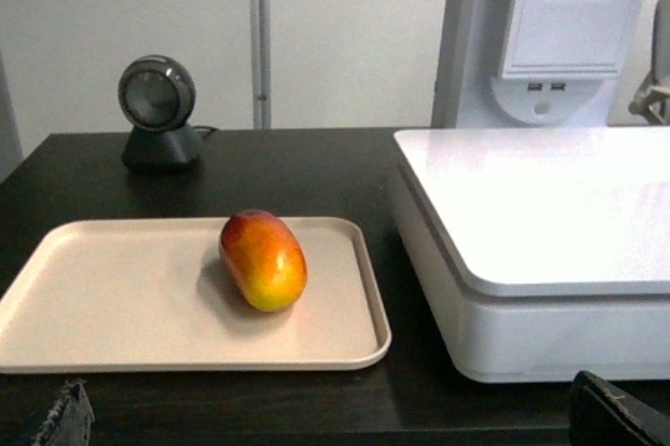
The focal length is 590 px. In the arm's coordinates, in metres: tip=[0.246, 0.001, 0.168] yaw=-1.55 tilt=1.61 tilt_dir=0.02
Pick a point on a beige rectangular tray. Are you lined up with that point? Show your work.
Beige rectangular tray: at (129, 304)
Where the gripper would land if lowered vertically: below the image
Error right in the image ≈ -0.127 m
Error up in the image ≈ 0.339 m
Image right, in the arm's axes = (cos(yaw), sin(yaw)) = (cos(-1.55), sin(-1.55)) = (0.021, -1.000)
Image up, in the arm's axes = (-sin(yaw), cos(yaw)) = (1.000, 0.021)
Move = error right * image right + error up * image up = -0.127 * (0.021, -1.000) + 0.339 * (1.000, 0.021) = (0.336, 0.134) m
Target = tip + move = (0.246, 0.001) + (0.336, 0.134) = (0.582, 0.135) m
Distance to move = sqrt(0.336^2 + 0.134^2) = 0.362 m
Lined up (within 0.02 m)? 0.362 >= 0.02, so no
